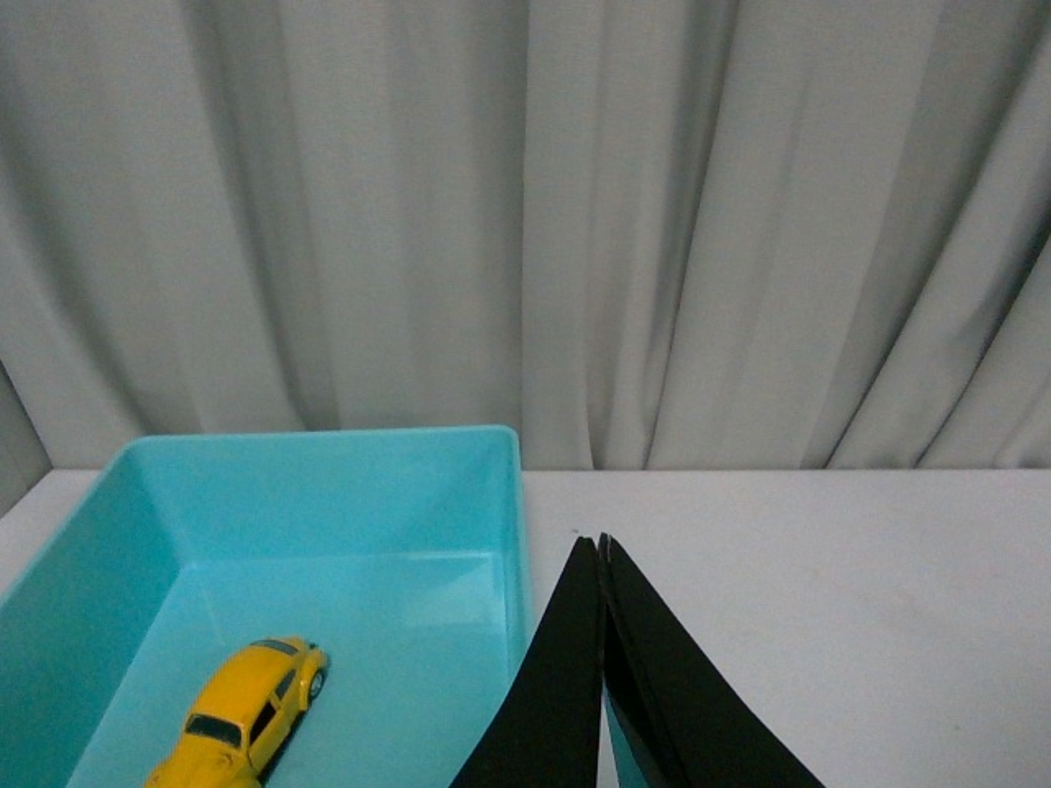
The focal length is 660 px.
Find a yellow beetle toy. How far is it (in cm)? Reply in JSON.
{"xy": [242, 711], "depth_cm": 31.0}
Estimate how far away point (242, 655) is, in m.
0.34
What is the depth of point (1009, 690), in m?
0.39
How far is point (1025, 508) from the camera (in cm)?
52.5
